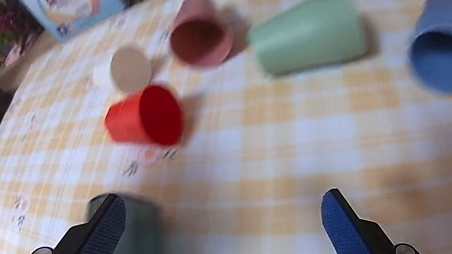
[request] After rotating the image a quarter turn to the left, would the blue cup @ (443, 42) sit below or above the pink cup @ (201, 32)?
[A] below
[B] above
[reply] B
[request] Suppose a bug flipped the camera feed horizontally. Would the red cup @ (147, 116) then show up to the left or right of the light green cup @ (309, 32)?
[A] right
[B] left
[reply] A
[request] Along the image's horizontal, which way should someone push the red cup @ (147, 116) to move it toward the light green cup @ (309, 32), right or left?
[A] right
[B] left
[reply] A
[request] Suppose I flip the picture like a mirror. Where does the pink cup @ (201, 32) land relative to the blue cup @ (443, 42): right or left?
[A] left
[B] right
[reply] B
